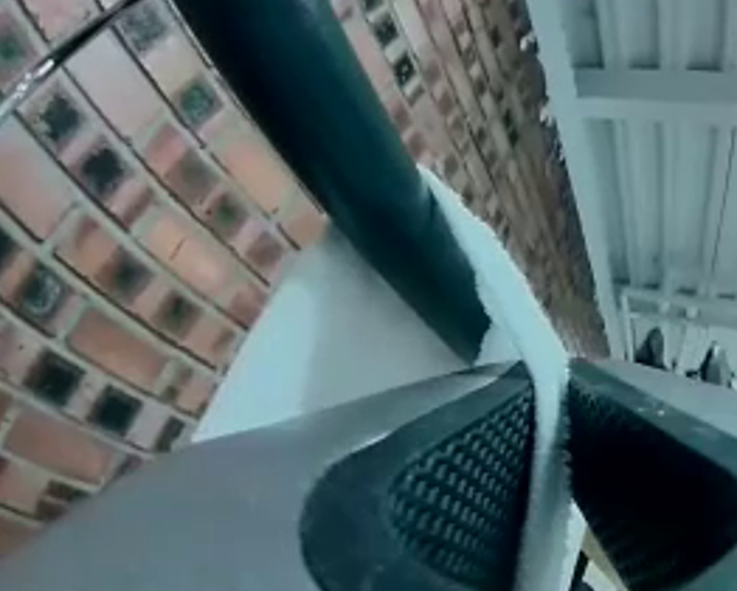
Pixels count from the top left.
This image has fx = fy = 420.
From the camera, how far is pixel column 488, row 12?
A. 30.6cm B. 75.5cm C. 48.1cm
B
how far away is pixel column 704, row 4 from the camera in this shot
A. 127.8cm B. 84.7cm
B
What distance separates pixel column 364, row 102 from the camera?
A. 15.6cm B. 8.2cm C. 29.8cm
B
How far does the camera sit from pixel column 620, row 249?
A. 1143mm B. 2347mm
B
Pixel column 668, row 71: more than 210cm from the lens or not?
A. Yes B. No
B
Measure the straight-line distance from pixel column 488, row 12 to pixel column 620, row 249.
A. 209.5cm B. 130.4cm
A
